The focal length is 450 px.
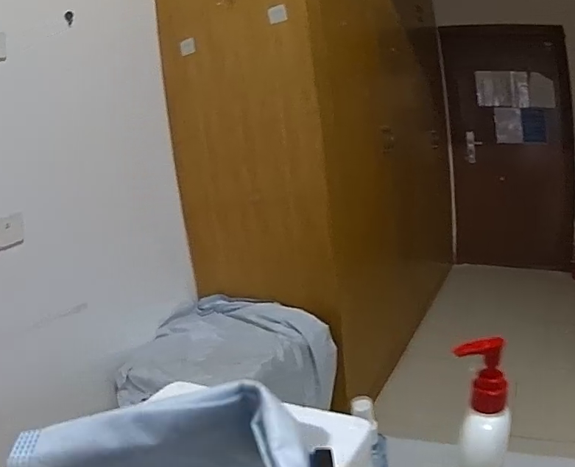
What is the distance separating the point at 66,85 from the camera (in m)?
1.215

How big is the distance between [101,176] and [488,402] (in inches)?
52.08

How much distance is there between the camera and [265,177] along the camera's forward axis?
148.2 centimetres

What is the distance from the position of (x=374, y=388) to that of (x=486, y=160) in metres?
2.410

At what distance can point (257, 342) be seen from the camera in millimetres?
1338

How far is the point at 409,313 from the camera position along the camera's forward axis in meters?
2.321

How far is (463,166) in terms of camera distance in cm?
352.5

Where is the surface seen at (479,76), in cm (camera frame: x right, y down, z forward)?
(151.3, -135.4, 330.6)

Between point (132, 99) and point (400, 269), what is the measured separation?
1.420m

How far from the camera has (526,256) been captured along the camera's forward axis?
11.142 feet

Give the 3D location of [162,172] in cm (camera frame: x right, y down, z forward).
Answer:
(-44.6, -23.2, 158.5)

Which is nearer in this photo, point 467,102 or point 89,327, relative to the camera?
point 89,327

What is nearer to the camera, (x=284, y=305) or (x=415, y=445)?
(x=415, y=445)

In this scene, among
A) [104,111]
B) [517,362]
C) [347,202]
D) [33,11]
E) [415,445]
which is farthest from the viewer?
[517,362]

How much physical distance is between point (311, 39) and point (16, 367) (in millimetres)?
1264

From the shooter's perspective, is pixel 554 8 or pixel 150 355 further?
pixel 554 8

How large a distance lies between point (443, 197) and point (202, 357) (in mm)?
2511

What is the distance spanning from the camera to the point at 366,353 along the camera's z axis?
67.14 inches

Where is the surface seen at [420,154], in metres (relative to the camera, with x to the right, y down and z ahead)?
(0.781, -0.498, 2.603)

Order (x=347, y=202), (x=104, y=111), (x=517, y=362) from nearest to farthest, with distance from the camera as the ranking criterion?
(x=104, y=111)
(x=347, y=202)
(x=517, y=362)

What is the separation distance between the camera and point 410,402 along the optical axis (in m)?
1.785

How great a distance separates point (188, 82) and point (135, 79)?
0.185m

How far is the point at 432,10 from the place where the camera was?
328.9 cm
